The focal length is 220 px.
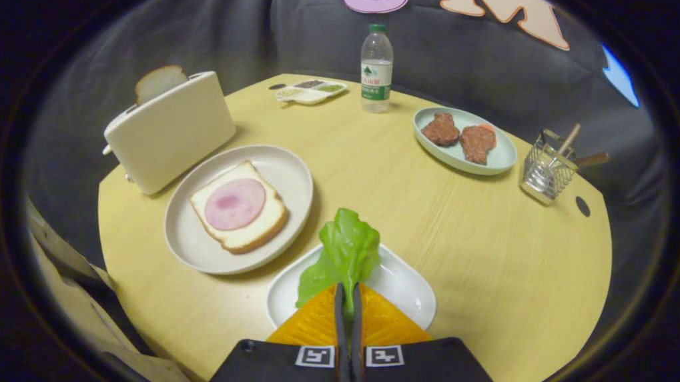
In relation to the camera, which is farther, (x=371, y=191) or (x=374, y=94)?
(x=374, y=94)

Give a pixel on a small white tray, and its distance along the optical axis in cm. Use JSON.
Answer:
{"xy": [406, 285], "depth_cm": 19.5}

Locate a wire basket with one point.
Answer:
(546, 172)

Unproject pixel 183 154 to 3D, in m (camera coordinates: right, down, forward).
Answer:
(-0.271, -0.077, 0.302)

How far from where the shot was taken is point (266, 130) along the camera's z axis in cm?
42.0

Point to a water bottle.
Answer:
[376,69]

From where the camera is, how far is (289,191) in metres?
0.28

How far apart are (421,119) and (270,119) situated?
1.055 feet

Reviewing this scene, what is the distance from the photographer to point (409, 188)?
0.30 metres

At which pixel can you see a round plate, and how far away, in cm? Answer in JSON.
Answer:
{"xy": [186, 235], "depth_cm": 22.7}

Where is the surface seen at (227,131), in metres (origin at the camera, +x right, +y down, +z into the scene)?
(-0.214, -0.133, 0.365)

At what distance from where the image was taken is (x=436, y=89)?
53.9cm

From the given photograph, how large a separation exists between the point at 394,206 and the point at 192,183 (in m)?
0.29

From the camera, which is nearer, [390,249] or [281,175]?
[390,249]

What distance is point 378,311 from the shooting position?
0.10 metres

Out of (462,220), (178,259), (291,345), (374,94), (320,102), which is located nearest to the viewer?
(291,345)

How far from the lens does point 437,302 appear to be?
0.613 feet

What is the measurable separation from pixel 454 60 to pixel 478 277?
0.59m

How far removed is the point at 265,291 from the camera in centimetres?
19.9

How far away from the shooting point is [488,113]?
0.47 metres

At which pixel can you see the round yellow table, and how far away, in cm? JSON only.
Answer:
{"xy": [487, 255], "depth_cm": 21.6}

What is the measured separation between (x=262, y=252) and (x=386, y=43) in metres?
0.44

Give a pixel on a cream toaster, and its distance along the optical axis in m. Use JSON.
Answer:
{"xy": [173, 132], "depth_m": 0.265}
